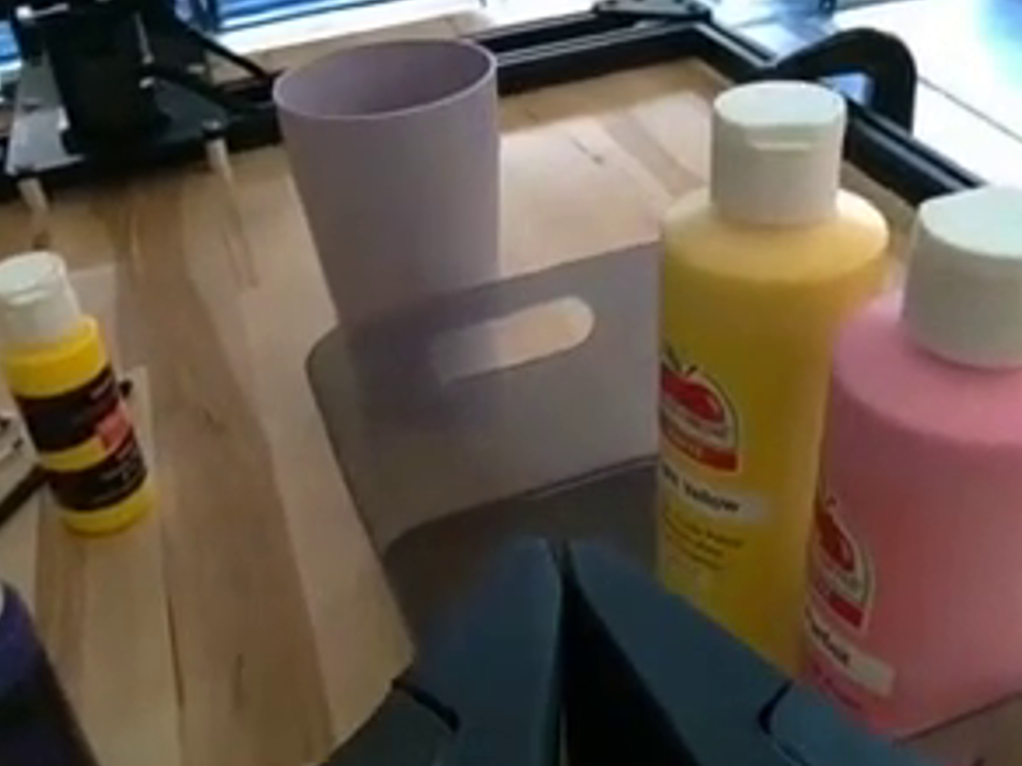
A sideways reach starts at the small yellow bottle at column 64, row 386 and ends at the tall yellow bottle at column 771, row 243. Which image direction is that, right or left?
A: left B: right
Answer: B
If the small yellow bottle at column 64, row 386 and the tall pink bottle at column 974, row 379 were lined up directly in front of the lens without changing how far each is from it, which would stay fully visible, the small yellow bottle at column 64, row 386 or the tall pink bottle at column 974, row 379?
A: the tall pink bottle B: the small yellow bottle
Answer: A
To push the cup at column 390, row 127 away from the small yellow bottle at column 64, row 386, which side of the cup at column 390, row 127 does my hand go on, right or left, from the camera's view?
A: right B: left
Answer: B
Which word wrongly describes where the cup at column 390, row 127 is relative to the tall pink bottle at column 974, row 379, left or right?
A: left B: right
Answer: B
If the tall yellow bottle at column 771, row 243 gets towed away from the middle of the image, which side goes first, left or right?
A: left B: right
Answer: B
